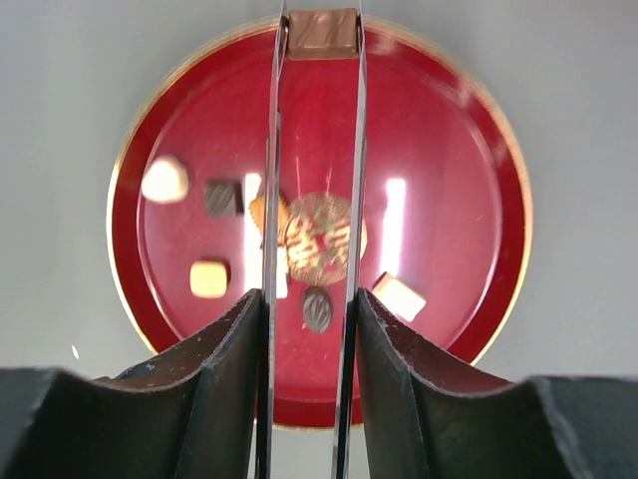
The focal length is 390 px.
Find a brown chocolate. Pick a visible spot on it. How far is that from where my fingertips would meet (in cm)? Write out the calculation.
Where the fingertips would meet: at (309, 296), depth ≈ 14.9 cm
Brown chocolate: at (320, 34), depth ≈ 14.4 cm
Ahead = object depth - fingertip depth = 14.4 - 14.9 = -0.5 cm
Right of the fingertips ≈ 0.4 cm
Down from the fingertips ≈ -9.7 cm
Straight-line distance = sqrt(ahead^2 + right^2 + down^2) = sqrt((-0.5)^2 + 0.4^2 + (-9.7)^2) = 9.7 cm
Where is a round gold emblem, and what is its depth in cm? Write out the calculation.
Pixel: (317, 230)
Edges: (313, 285), (320, 193)
Apparent size = sqrt((320 - 313)^2 + (285 - 193)^2) = 92 px
True size ≈ 7.2 cm
Distance = focal length * true size / apparent size = 390 * 7.2 / 92 = 30.5 cm
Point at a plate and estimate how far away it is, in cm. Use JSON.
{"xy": [449, 205], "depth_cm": 29.9}
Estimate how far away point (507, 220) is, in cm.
29.4
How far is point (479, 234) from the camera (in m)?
0.30
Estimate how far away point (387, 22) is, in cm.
27.2
